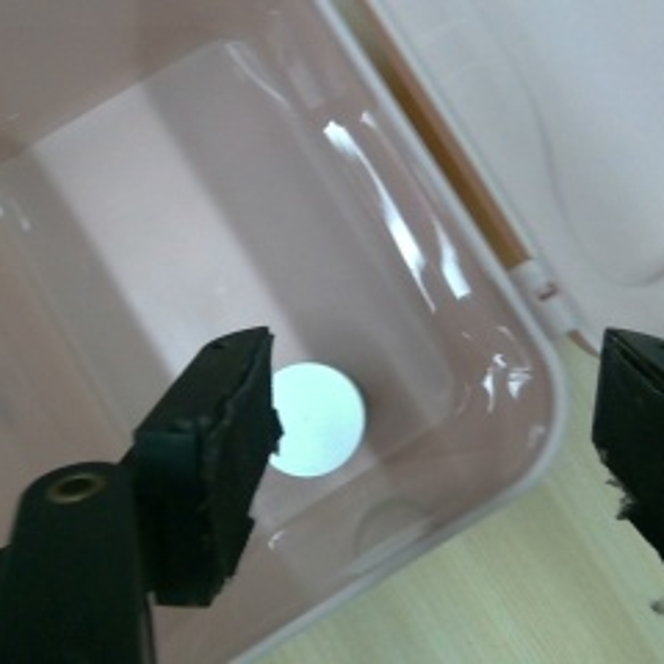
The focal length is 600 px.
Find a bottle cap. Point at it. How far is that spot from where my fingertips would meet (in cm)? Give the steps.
Where the fingertips would meet: at (431, 366), depth: about 11.2 cm
Bottle cap: at (316, 419), depth: about 20.9 cm
Ahead = object depth - fingertip depth = 20.9 - 11.2 = 9.7 cm
Right of the fingertips: about -3.2 cm
Down from the fingertips: about 2.4 cm
Total distance = sqrt(ahead^2 + right^2 + down^2) = sqrt(9.7^2 + (-3.2)^2 + 2.4^2) = 10.5 cm
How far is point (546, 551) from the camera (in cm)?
26.4
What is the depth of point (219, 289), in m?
0.27
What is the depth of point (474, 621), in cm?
26.2
